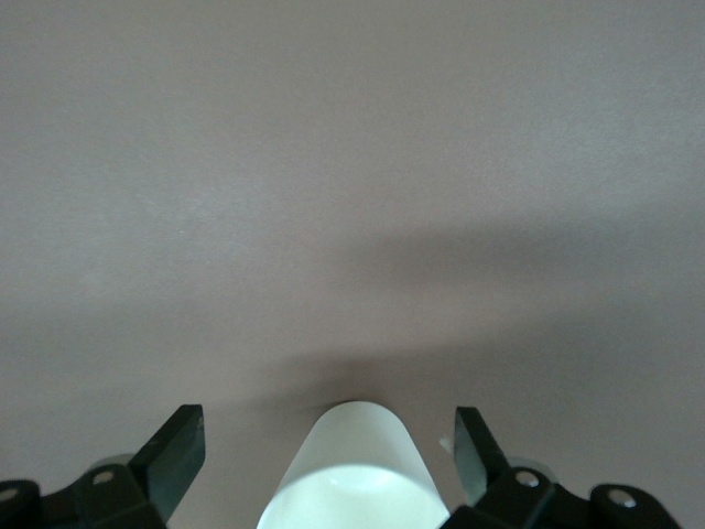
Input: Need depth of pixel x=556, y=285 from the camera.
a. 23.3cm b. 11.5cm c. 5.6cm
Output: a
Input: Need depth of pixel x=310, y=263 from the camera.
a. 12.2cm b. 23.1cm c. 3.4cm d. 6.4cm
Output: b
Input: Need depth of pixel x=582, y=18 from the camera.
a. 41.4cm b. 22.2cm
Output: b
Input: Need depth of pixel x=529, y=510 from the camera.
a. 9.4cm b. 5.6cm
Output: a
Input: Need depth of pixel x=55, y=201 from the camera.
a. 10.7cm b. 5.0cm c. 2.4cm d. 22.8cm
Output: d
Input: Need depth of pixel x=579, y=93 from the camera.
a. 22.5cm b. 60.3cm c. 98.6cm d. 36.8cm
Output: a
